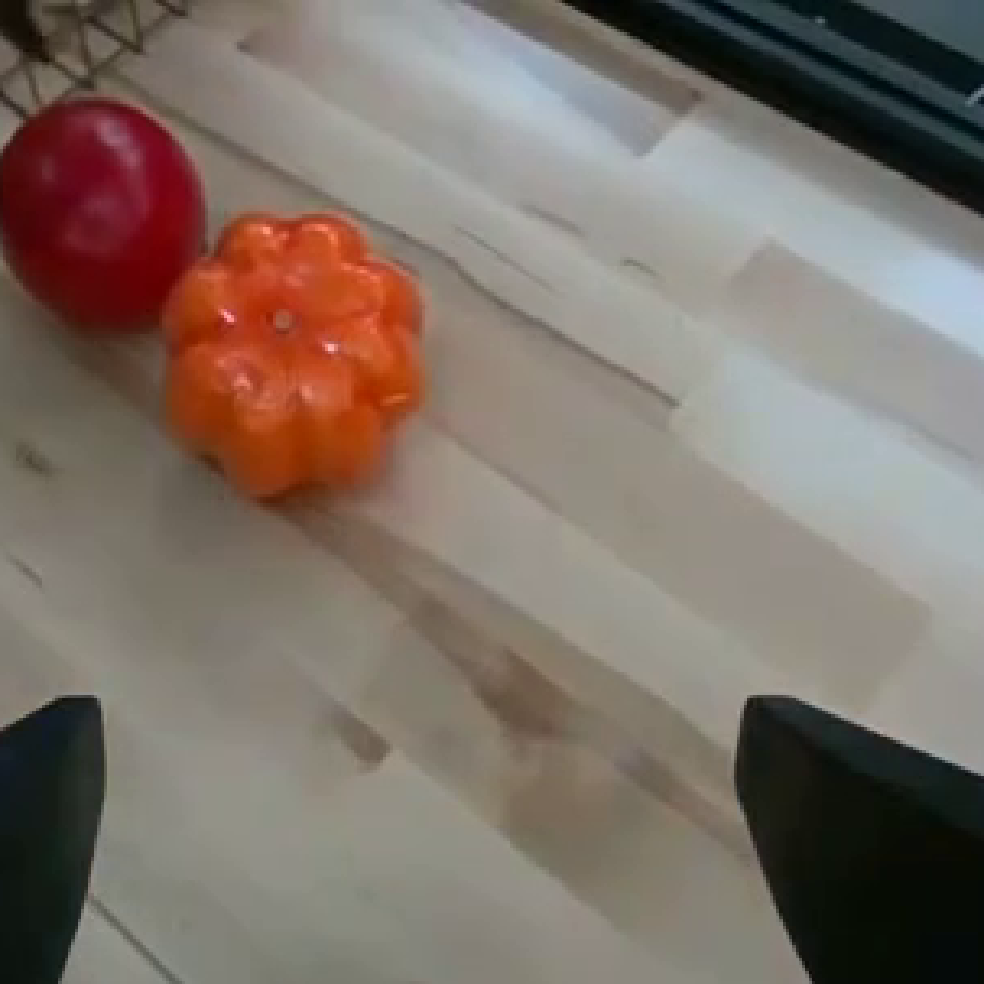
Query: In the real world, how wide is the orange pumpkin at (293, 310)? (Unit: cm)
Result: 7.0 centimetres
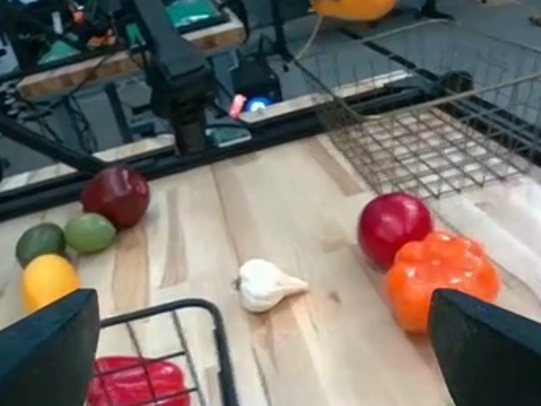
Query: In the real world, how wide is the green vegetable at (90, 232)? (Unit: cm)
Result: 5.4 centimetres
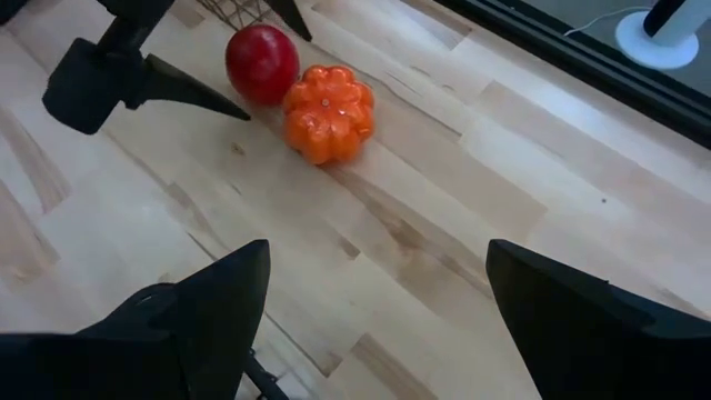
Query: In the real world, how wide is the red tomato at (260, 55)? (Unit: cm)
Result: 6.4 centimetres
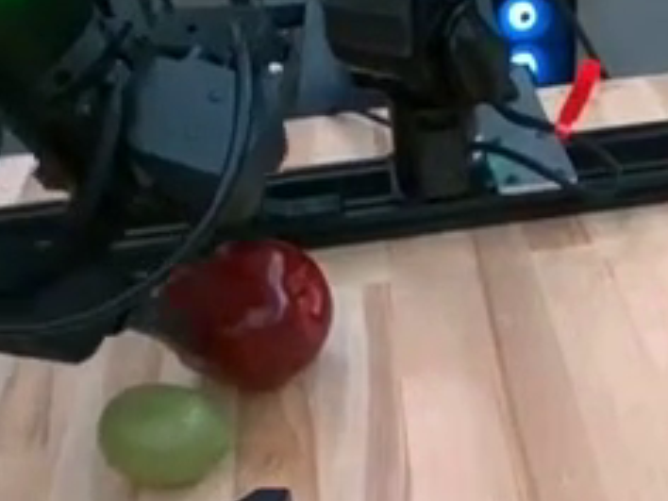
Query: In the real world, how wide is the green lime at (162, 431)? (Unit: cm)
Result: 5.8 centimetres
